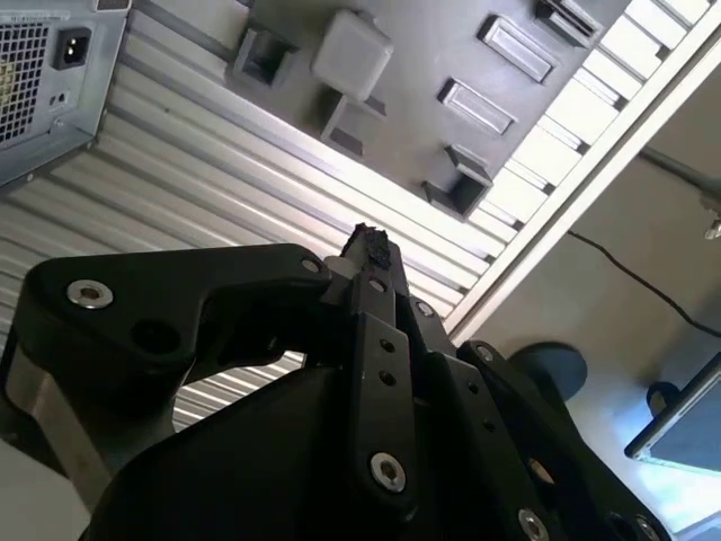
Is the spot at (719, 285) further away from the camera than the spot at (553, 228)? yep
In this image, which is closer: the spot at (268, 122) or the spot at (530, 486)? spot at (530, 486)
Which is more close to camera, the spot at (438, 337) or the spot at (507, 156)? spot at (438, 337)
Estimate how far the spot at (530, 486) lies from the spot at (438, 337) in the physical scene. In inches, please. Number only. 1.8
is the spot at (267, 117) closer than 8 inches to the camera nope
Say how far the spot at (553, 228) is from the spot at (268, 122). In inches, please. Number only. 10.1
